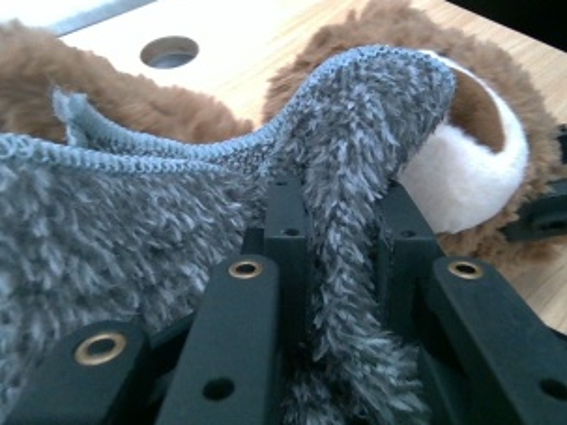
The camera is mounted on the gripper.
The estimated depth of point (450, 294) from the camera is 7 centimetres.
Measured from the camera, the closer of point (270, 313) and point (247, 105) is point (270, 313).
In this image, the depth of point (193, 205) is roughly 12 centimetres.
Depth-wise, of point (549, 60) and point (343, 208), the nearer is point (343, 208).
